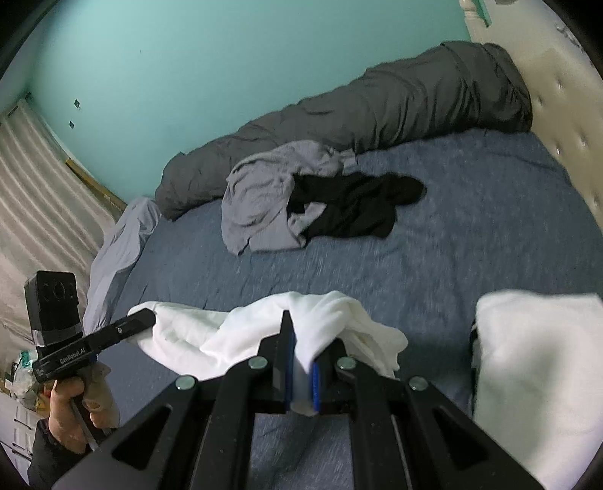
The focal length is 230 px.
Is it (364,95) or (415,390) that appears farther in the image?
(364,95)

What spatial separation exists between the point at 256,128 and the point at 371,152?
51.2 cm

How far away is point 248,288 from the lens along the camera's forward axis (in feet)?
2.06

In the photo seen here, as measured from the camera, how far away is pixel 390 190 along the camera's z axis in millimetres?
539

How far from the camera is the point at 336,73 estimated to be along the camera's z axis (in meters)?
0.76

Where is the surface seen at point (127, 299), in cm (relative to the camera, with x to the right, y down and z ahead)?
(-92.3, 27.3, 96.5)

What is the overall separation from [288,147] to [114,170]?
62.44 inches

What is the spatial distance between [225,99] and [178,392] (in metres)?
1.18

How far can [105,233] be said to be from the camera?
1.42 meters

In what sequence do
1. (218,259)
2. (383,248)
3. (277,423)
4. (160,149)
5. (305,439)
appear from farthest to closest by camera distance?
(160,149) > (218,259) > (383,248) > (277,423) > (305,439)

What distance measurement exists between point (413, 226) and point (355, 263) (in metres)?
0.16

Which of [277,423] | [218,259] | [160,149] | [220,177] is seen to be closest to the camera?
[277,423]

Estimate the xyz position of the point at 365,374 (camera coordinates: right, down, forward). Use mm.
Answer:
(22, 44, 70)

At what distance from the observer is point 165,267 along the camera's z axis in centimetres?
95.1

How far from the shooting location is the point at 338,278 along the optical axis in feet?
1.68

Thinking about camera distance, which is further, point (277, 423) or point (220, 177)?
point (220, 177)

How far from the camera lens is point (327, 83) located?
80.2 centimetres

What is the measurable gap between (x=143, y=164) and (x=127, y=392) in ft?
4.64

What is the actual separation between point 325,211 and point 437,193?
0.982 feet

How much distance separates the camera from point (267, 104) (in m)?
0.92

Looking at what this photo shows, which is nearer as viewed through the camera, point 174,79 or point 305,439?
point 305,439

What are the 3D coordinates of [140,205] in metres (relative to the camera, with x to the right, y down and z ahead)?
(-1.149, -0.303, 1.377)

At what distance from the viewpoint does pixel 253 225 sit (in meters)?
0.75
